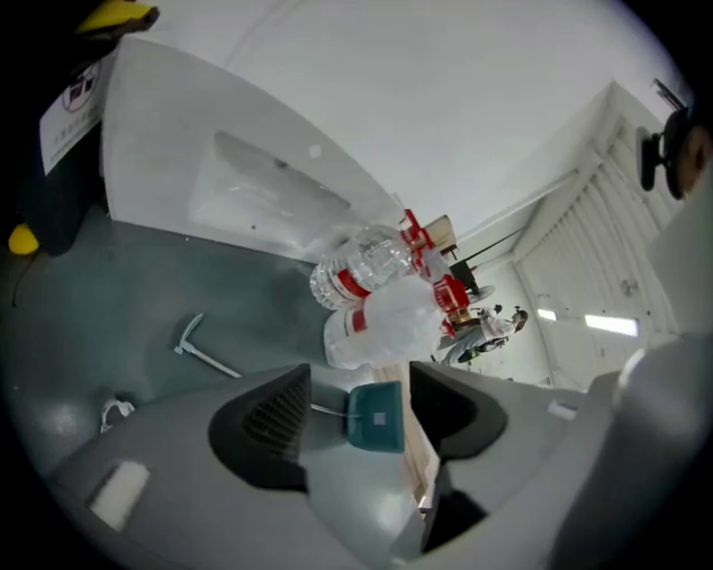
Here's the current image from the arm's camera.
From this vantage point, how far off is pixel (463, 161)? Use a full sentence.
From the lens, pixel (463, 161) is about 67.9 cm away.

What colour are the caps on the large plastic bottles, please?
The caps on the bottles are red.

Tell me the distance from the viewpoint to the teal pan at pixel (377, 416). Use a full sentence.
Seen from the camera, the teal pan at pixel (377, 416) lies at a depth of 52.9 cm.

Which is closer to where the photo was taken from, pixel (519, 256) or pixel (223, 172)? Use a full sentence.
Checking pixel (519, 256) against pixel (223, 172), the one with less depth is pixel (223, 172).

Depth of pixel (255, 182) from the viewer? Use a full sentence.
Relative to the camera, pixel (255, 182) sits at a depth of 39.8 cm.

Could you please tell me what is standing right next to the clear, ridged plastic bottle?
Another large plastic bottle, with a cloudy white look, is right next to it.

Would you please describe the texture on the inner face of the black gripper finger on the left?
It has a ridged, grid-like texture.

